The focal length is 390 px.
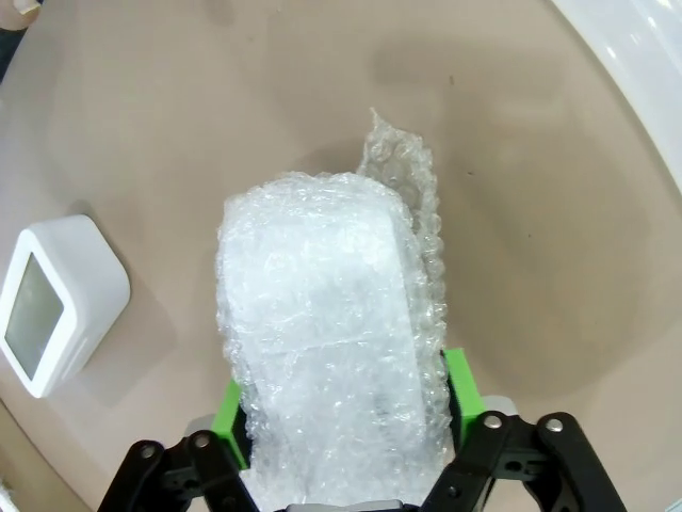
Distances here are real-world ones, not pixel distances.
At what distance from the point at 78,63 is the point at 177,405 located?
9.27 inches

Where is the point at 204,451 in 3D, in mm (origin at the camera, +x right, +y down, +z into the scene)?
(-38, 52, 93)

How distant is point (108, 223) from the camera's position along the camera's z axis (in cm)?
20.4

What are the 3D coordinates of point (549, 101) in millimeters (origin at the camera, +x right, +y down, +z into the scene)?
(87, -68, 138)

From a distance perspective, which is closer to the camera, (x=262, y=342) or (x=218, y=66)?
(x=262, y=342)

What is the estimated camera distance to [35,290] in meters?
0.176

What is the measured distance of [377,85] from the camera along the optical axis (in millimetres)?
153

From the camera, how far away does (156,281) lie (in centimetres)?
20.6

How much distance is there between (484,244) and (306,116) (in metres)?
0.096

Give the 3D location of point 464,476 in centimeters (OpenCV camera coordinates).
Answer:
(2.8, 5.0, 7.8)

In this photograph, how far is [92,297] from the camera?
17.9 centimetres

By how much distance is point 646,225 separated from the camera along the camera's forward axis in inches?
5.49

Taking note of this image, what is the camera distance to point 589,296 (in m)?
0.155

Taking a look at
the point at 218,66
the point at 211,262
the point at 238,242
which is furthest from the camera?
the point at 211,262

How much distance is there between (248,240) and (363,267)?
0.031 m

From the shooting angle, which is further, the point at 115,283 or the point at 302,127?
the point at 115,283

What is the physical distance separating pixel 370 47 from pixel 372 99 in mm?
24

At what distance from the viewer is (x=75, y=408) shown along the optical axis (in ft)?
0.894

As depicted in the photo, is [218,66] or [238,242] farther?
[218,66]

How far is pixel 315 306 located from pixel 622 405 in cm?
18.7

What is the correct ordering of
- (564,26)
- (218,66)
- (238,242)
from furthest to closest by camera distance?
(218,66) > (564,26) > (238,242)

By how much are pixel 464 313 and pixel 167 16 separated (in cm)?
21.5

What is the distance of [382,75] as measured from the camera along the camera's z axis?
0.151 meters
